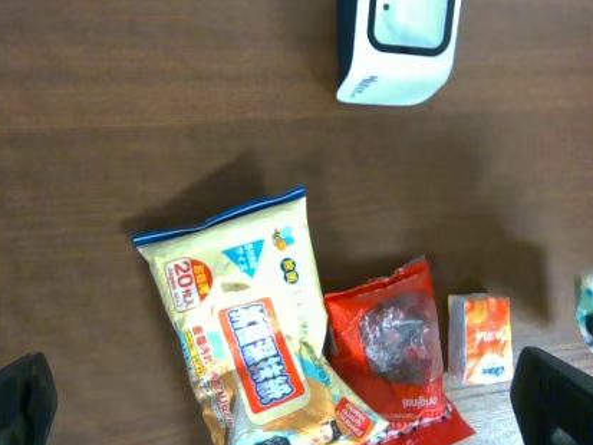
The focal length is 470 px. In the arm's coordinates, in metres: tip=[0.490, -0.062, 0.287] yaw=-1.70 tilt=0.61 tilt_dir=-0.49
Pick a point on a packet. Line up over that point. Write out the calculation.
Packet: at (287, 417)
Going straight down, the gripper lands at: (200, 295)
Error right in the picture: about 0.065 m
Error up in the picture: about -0.086 m
Picture right, in the arm's axes = (cos(yaw), sin(yaw)) = (cos(-1.70), sin(-1.70)) = (-0.129, -0.992)
Picture up, in the arm's axes = (-sin(yaw), cos(yaw)) = (0.992, -0.129)
Move = error right * picture right + error up * picture up = 0.065 * (-0.129, -0.992) + (-0.086) * (0.992, -0.129) = (-0.094, -0.053) m
Goal = tip + move = (0.490, -0.062) + (-0.094, -0.053) = (0.396, -0.115) m
Length of the move = sqrt((-0.094)^2 + (-0.053)^2) = 0.108 m
Already lined up (within 0.02 m)? 0.108 >= 0.02, so no
